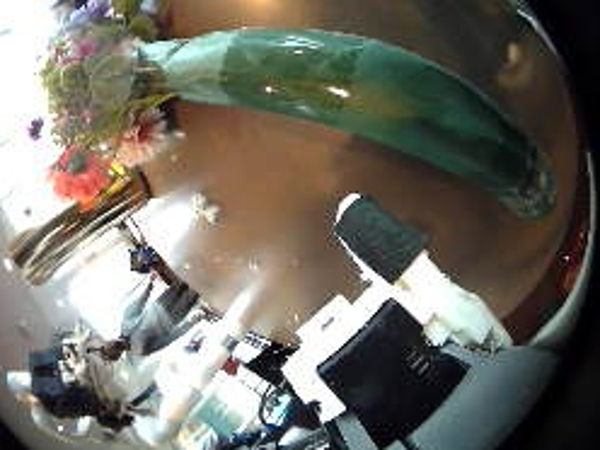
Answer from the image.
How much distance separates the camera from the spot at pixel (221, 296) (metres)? around 0.398 metres
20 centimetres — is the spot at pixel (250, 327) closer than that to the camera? no
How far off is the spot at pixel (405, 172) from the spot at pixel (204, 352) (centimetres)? around 63.7 centimetres
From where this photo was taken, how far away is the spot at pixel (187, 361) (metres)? around 0.408 metres
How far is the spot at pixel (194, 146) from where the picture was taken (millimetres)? around 147 millimetres
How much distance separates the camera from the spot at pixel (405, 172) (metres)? around 0.098 metres
